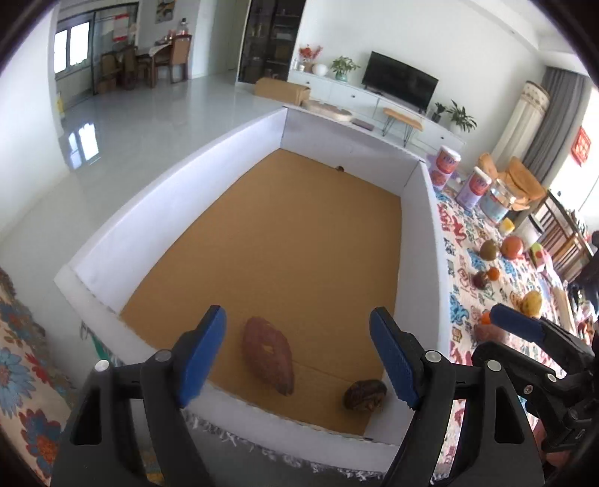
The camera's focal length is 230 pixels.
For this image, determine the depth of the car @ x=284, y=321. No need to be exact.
I don't see any car in this image.
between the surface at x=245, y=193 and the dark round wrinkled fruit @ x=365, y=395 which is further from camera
The surface at x=245, y=193 is further away.
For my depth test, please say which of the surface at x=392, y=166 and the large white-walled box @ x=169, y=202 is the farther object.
The surface at x=392, y=166 lies farther out.
